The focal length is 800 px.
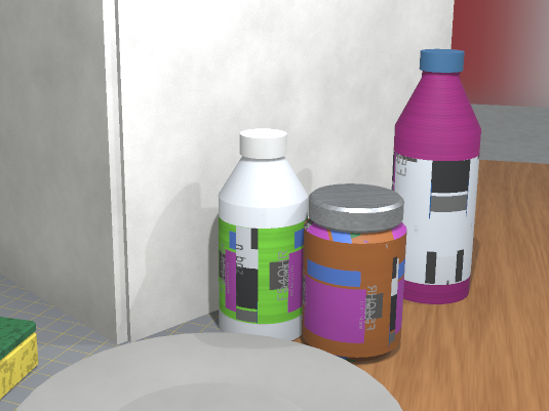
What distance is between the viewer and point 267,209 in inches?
19.20

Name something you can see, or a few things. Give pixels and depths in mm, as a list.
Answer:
- jar (353, 271): 474 mm
- bottle (262, 240): 493 mm

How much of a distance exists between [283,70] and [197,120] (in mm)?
83

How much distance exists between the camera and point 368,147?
647 mm

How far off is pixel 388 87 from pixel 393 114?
0.025 metres

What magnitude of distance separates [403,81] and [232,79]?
19.1 centimetres

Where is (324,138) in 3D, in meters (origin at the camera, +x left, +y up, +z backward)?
(-0.038, 0.051, -0.606)

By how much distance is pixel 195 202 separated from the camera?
0.528 m

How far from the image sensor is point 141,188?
49.3 centimetres

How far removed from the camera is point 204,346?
485mm

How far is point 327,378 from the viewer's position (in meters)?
0.453

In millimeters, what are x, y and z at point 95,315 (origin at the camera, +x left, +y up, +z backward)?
(117, -72, -525)

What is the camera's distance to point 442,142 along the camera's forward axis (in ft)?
1.792

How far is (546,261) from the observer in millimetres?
666

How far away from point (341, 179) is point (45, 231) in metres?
0.229
